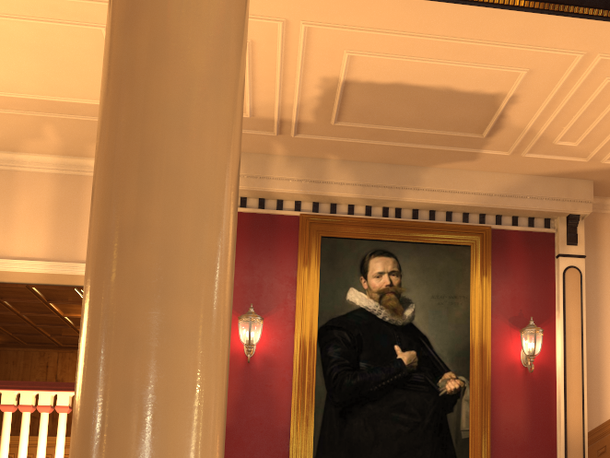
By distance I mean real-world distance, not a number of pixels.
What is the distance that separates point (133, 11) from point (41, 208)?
9.01m

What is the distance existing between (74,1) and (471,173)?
5.13m

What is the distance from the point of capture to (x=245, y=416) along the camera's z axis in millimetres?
9713

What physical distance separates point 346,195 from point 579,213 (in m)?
3.09

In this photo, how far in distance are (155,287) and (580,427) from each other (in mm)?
9101

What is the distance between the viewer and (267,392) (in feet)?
32.2

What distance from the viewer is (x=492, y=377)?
10017 mm

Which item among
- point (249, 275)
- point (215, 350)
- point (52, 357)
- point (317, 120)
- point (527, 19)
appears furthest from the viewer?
point (52, 357)

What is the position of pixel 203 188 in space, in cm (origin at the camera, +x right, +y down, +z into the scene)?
(-24, -9, 199)

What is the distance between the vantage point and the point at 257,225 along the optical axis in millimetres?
10491

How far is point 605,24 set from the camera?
286 inches

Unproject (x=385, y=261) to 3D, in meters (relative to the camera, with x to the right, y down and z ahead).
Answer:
(1.04, 0.41, 10.42)

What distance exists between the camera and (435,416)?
9802 mm

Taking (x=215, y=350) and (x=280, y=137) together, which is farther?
(x=280, y=137)

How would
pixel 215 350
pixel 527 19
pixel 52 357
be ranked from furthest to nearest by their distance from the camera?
1. pixel 52 357
2. pixel 527 19
3. pixel 215 350

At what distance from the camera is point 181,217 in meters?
1.94

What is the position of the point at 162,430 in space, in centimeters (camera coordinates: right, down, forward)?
(-31, 44, 178)

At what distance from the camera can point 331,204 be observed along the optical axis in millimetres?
10646

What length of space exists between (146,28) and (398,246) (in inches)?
338

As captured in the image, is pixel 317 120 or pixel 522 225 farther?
pixel 522 225

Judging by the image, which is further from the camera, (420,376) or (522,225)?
(522,225)

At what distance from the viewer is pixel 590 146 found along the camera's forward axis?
9.58 metres

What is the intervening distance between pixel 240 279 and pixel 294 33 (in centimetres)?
349
